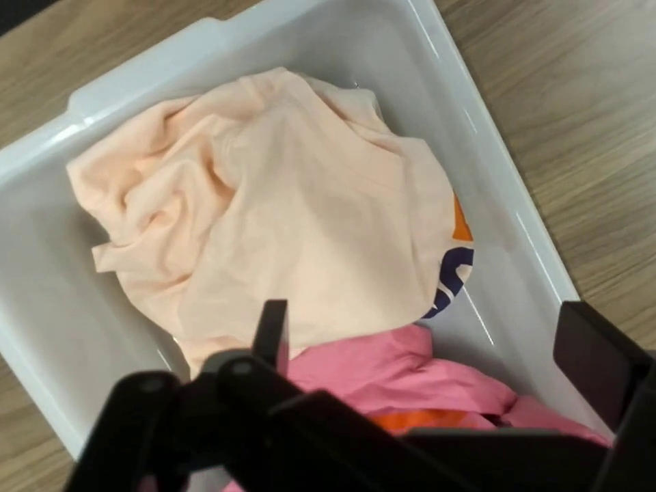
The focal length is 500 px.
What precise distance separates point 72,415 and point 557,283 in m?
0.261

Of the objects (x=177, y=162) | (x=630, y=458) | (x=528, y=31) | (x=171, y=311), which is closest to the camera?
(x=630, y=458)

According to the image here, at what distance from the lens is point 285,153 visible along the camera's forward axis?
22.2 cm

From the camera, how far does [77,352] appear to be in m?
0.289

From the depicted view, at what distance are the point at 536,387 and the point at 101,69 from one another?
1.133 feet

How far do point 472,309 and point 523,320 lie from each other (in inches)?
2.00

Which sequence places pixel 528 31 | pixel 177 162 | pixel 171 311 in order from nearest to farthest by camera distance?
pixel 177 162, pixel 171 311, pixel 528 31

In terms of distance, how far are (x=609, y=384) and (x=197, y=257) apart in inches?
7.07

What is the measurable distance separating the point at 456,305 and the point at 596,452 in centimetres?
25.9

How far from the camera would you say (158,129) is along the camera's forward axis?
237mm

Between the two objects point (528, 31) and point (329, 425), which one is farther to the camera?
point (528, 31)

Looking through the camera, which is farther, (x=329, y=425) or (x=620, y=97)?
(x=620, y=97)

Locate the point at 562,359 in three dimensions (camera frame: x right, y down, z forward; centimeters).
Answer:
(7.3, 3.5, 15.6)

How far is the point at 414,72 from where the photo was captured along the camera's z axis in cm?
25.7

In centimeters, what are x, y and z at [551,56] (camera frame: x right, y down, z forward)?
(14.8, -12.6, 33.3)

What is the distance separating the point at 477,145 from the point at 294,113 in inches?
3.61

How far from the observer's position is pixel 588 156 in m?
0.343

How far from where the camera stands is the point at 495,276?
30.2 cm

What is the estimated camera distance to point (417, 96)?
26.7 cm

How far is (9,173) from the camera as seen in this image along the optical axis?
0.762ft

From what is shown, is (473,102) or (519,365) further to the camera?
(519,365)

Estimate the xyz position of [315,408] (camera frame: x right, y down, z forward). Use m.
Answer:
(-0.002, 0.030, 0.093)

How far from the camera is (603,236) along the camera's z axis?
0.352 meters
